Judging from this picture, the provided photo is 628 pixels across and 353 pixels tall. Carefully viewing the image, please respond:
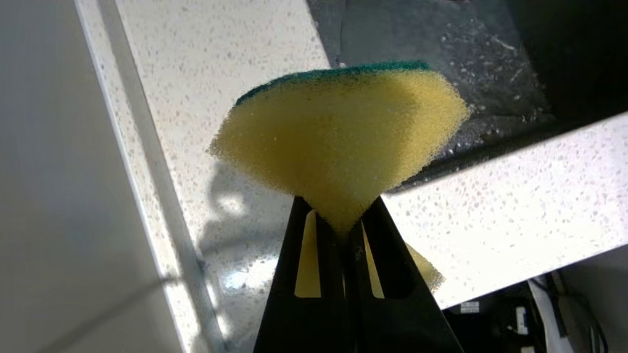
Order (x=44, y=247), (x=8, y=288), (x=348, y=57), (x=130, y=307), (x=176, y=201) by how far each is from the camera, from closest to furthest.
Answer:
(x=8, y=288), (x=44, y=247), (x=130, y=307), (x=176, y=201), (x=348, y=57)

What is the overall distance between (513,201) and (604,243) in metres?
0.075

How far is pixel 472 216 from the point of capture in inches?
12.17

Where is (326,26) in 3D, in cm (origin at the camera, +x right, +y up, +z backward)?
(1.6, 20.1, -54.6)

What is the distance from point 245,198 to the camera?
31.2cm

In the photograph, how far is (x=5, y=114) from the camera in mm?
176

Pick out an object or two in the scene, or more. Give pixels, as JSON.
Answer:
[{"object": "yellow-and-green sponge", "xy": [338, 137]}]

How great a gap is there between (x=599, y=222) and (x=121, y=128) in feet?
1.179

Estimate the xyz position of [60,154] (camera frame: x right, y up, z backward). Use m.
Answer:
(-0.132, 0.011, -0.205)

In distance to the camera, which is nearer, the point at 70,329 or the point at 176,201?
the point at 70,329

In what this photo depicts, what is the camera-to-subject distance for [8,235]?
0.497ft

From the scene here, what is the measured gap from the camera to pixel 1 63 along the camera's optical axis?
18.6 centimetres

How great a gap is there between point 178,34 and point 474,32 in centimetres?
40.2

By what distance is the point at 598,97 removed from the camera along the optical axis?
1.757 ft

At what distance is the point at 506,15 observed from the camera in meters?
0.554

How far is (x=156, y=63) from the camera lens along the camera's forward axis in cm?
32.3

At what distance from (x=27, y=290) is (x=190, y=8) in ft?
0.828

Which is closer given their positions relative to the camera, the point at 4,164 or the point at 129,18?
the point at 4,164
